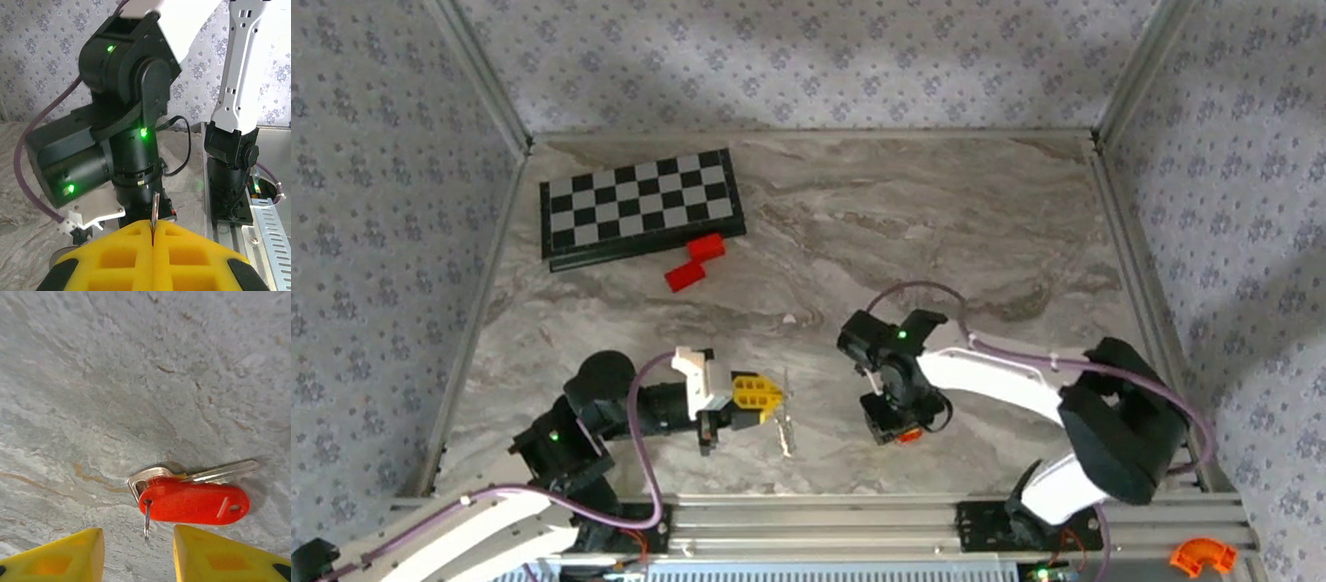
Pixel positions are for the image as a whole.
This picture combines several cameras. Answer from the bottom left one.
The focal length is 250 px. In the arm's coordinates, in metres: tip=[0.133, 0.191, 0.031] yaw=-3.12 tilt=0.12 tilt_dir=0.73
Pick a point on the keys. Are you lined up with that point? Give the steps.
Keys: pixel (193, 501)
Going straight down, the gripper lands at: (142, 505)
Gap right in the picture ≈ 0.022 m
Gap up in the picture ≈ 0.002 m
Picture right, in the arm's axes = (cos(yaw), sin(yaw)) = (cos(-3.12), sin(-3.12)) = (-1.000, -0.022)
Picture up, in the arm's axes = (-sin(yaw), cos(yaw)) = (0.022, -1.000)
Move = gap right × picture right + gap up × picture up = 0.022 × (-1.000, -0.022) + 0.002 × (0.022, -1.000) = (-0.022, -0.002) m
Goal = tip + move = (0.133, 0.191) + (-0.022, -0.002) = (0.111, 0.189) m
Length of the move = √((-0.022)² + (-0.002)²) = 0.022 m
Lined up (within 0.02 m)? 0.022 ≥ 0.02, so no
